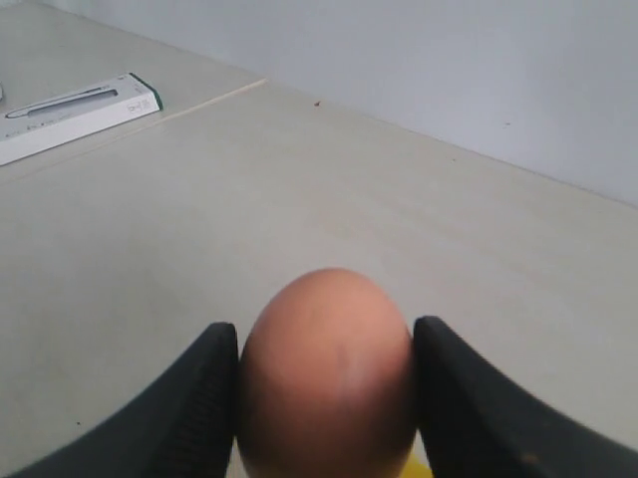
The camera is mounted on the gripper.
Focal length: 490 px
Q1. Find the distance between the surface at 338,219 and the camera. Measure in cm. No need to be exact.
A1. Depth: 36 cm.

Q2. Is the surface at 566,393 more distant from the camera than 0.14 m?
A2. yes

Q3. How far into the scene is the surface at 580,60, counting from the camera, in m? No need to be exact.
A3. That's 0.31 m.

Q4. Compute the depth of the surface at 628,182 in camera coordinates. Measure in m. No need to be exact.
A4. The surface at 628,182 sits about 0.32 m away.

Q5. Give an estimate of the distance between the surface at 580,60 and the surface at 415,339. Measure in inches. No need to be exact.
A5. The distance is about 11 in.

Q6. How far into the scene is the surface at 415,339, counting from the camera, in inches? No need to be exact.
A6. Its depth is about 4 in.

